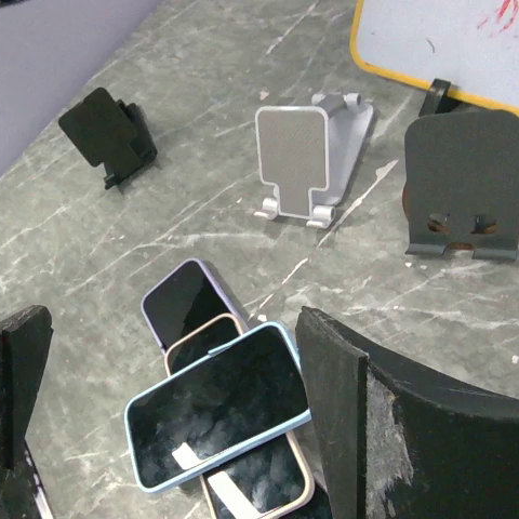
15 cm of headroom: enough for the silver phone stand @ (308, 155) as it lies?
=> yes
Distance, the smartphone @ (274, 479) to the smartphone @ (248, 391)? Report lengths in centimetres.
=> I get 5.9 cm.
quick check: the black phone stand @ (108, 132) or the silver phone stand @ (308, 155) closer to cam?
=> The silver phone stand is nearer the lens.
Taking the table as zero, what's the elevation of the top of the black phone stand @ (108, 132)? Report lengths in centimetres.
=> Its top is 8.9 cm up.
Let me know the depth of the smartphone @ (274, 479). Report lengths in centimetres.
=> Depth: 31.0 cm.
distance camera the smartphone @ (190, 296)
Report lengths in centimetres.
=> I'd say 42.7 cm.
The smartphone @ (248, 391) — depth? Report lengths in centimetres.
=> Approximately 33.3 cm.
